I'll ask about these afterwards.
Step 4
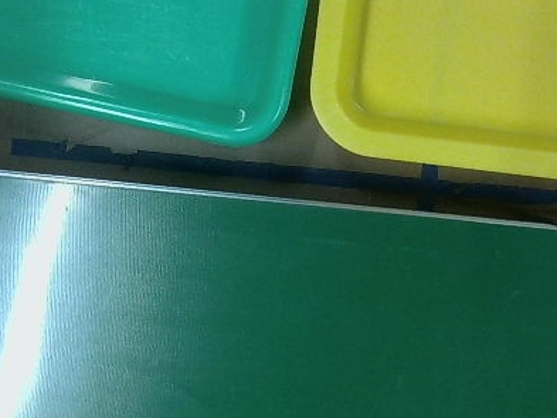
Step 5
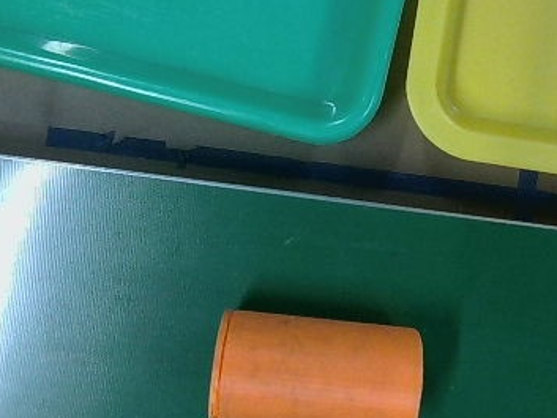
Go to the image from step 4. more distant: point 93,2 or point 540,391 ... point 93,2
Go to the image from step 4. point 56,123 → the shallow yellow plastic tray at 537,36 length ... 0.28 m
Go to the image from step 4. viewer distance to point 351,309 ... 0.33 m
